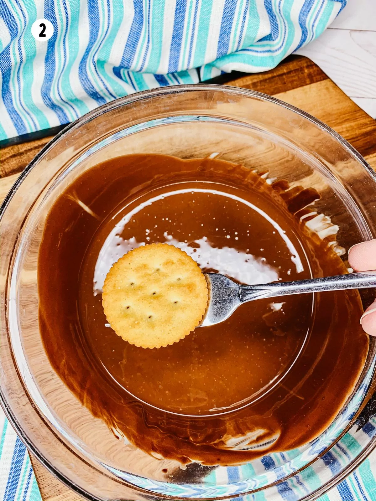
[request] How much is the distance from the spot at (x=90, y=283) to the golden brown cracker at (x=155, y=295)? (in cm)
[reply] Best guess: 4.1 cm.
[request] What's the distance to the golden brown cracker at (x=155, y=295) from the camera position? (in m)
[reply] Close to 0.292 m.
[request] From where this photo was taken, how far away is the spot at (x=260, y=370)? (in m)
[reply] Somewhere near 0.313 m.
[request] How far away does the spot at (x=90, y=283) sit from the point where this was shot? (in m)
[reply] That's 0.317 m.
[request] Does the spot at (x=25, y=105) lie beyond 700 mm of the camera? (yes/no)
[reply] No
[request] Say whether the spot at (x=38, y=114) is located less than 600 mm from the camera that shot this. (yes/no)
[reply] Yes
